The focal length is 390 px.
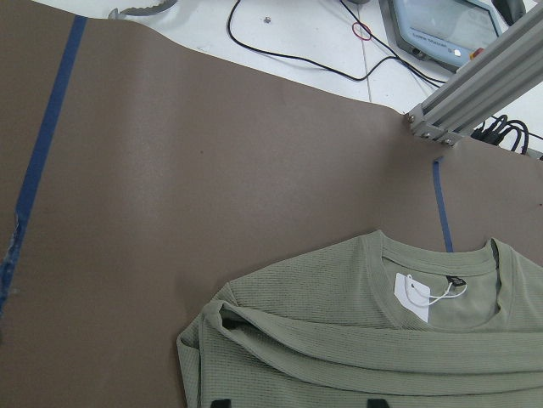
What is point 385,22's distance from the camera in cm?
75.7

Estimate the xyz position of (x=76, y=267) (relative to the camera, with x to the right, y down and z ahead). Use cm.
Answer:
(-13.5, 4.2, 27.3)

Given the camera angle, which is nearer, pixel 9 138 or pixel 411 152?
pixel 9 138

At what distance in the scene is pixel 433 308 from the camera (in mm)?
385

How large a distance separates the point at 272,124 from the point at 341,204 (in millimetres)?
105

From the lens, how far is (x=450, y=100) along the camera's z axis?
422 millimetres

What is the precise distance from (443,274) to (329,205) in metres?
0.14

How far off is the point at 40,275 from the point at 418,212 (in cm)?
35.8

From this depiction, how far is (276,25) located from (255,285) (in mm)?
470

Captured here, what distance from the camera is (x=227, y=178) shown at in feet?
1.15

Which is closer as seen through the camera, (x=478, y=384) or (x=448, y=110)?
(x=478, y=384)

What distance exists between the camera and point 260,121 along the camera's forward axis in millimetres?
393

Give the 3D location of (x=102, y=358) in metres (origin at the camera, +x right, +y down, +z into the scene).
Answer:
(-0.110, 0.099, 0.257)

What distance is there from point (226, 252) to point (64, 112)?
0.17 m

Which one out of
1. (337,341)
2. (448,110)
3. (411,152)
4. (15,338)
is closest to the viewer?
(15,338)

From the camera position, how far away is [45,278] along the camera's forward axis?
0.861 ft

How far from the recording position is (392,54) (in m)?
0.72

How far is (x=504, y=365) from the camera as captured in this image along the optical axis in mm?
387

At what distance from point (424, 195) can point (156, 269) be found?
304 millimetres

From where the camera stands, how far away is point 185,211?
0.32m

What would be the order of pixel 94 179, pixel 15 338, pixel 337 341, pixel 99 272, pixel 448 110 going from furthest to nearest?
pixel 448 110
pixel 337 341
pixel 94 179
pixel 99 272
pixel 15 338

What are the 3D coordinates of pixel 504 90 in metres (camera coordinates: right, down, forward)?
(0.238, -0.118, 0.402)

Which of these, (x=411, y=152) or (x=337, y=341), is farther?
(x=411, y=152)
